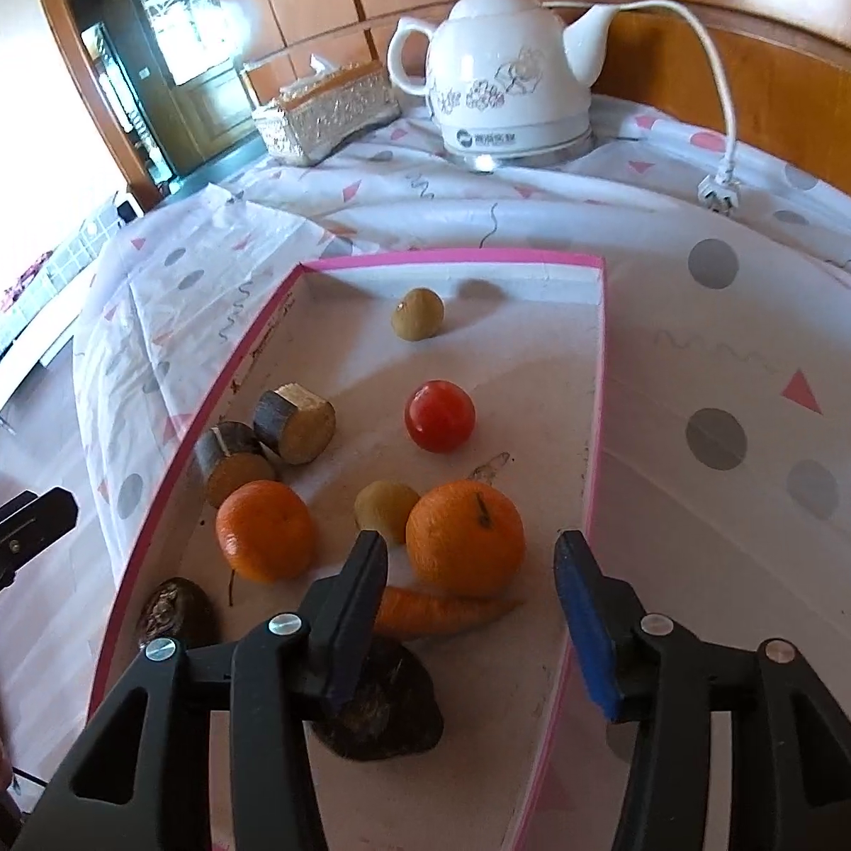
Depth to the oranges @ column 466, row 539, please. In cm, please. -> Maybe 13.4 centimetres.
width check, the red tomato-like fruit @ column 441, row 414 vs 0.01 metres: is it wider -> Yes.
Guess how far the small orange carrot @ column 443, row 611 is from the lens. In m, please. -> The camera is 0.140 metres from the small orange carrot @ column 443, row 611.
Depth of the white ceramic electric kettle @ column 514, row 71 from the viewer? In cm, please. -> Estimated at 26.4 centimetres.
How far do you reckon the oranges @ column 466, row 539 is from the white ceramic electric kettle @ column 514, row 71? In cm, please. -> About 34.7 centimetres, straight-line.
